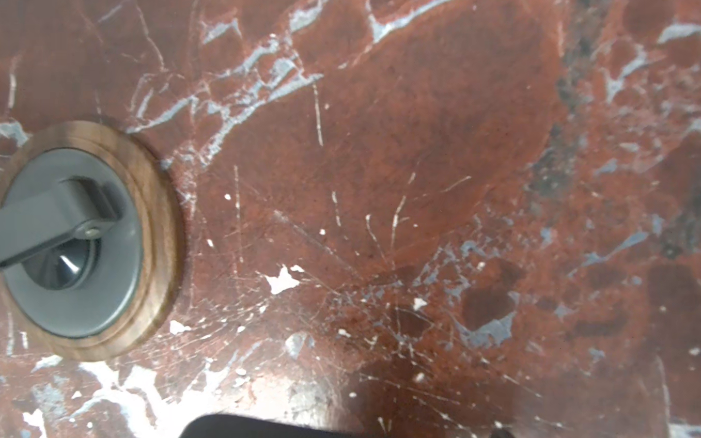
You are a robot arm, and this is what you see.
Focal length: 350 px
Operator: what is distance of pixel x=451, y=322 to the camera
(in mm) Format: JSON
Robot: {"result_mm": 119}
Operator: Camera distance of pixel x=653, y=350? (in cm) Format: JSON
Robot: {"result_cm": 10.6}
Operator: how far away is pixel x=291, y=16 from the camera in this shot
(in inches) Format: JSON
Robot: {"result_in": 5.3}
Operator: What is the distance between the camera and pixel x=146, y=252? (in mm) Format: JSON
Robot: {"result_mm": 134}
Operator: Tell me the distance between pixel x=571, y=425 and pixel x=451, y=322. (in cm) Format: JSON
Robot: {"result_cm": 4.9}
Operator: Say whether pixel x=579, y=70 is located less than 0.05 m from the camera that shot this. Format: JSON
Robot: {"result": false}
